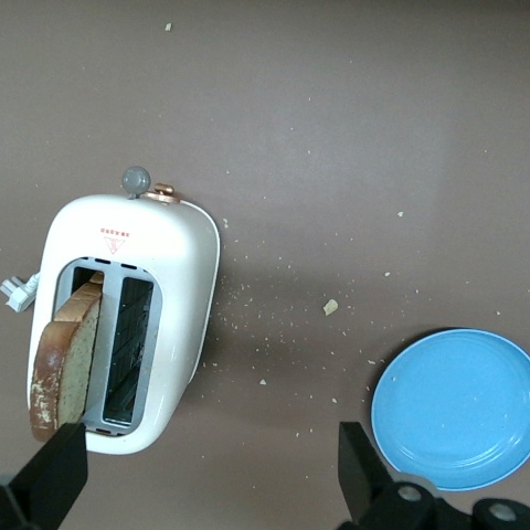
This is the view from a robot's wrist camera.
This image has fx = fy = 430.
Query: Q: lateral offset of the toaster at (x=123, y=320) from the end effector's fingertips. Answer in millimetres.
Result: 92 mm to the left or so.
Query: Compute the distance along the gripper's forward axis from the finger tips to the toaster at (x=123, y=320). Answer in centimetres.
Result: 20.5 cm in the pointing direction.
